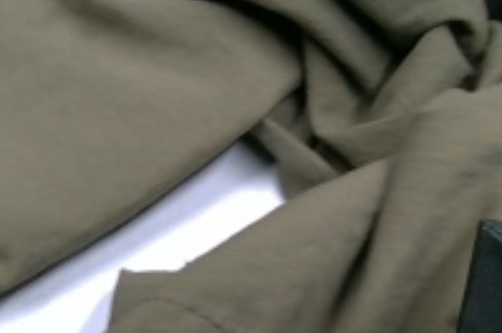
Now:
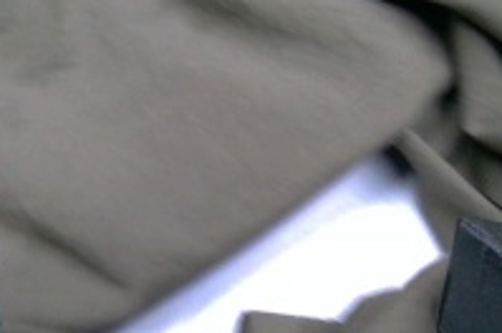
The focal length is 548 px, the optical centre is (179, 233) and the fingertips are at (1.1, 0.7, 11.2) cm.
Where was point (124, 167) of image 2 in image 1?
[9, 154]
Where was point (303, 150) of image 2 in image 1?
[171, 137]
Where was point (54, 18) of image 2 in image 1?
out of view
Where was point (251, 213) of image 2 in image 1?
[123, 193]
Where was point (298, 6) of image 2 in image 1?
[171, 16]
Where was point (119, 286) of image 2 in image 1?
[1, 258]
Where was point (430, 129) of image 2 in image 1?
[287, 119]
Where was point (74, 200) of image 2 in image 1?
out of view
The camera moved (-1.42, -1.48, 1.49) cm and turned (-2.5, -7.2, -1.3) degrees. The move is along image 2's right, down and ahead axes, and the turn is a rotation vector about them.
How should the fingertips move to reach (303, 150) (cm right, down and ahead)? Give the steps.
In image 1: (171, 137)
Lens distortion: small
Corrected for the turn = (171, 137) rotated by (2.5, 7.2, 1.3) degrees = (243, 112)
Shift in x = 243 − 303 = -60 px
Pixels from centre = 243 − 179 = 64 px
Depth = (focal length × move right − pixels from centre × move ahead) ÷ shift = (548 × (-1.42) − 64 × 1.49) ÷ (-60) = (-778.16 − 95.36) ÷ (-60) = -873.52 ÷ (-60) = 14.6 cm
Right of the camera = (x − centre x) × depth ÷ focal length = (303 − 179) × 14.6 ÷ 548 = 3.3 cm
Down from the camera = (y − centre y) × depth ÷ focal length = (150 − 233) × 14.6 ÷ 548 = -2.2 cm
Offset = (right, down, depth) − fingertips = (3.3, -2.2, 14.6) − (1.1, 0.7, 11.2) = (2.2, -2.9, 3.4) cm
Is that point where the fingertips would close? no
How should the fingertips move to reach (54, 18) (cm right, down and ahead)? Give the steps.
In image 1: out of view, so can't triangulate
Depth by eye ≈ 17.0 cm
Right of the camera = (x − centre x) × depth ÷ focal length = (54 − 179) × 17.0 ÷ 548 = -3.9 cm
Down from the camera = (y − centre y) × depth ÷ focal length = (18 − 233) × 17.0 ÷ 548 = -6.7 cm
Offset = (right, down, depth) − fingertips = (-3.9, -6.7, 17.0) − (1.1, 0.7, 11.2) = (-5.0, -7.4, 5.8) cm
Is that point where the fingertips would close? no
